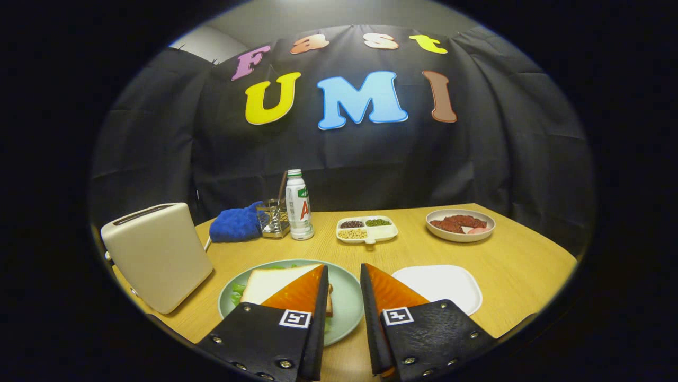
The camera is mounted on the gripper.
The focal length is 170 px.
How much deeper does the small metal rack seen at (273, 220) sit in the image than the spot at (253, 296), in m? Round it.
Something like 0.31m.
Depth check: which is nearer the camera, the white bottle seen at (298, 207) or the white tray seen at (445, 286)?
It looks like the white tray is nearer.
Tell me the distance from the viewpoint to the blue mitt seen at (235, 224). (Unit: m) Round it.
Estimated at 0.43m.
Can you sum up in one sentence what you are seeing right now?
My two gripper fingers are held over a wooden table set with bread on a plate, other dishes of food, a bottle and a cream-colored appliance, in front of a black curtain with colorful letters.
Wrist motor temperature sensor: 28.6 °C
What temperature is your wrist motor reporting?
My wrist motor is reporting 28.6 °C.
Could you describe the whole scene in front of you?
I'm facing a light wooden table with a cream toaster-like appliance on the left, a blue cloth-like item and a white bottle behind, and several plates and dishes, some holding food. Behind the table hangs a dark curtain with large colorful letters spelling "Fast UMI". My gripper's black and orange fingers are at the bottom of the view.
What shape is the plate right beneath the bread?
Round
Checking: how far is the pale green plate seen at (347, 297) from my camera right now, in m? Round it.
It's 0.20m away.
